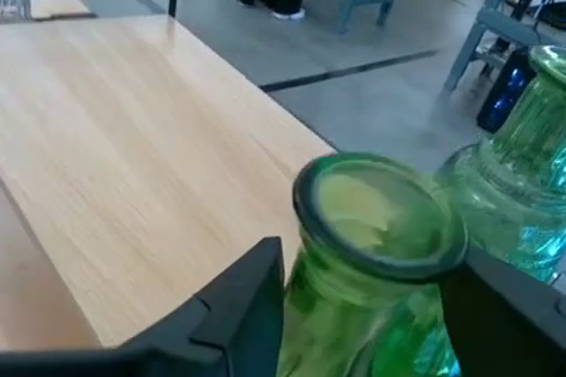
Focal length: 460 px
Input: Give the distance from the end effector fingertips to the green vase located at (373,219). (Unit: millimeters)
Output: About 18 mm.
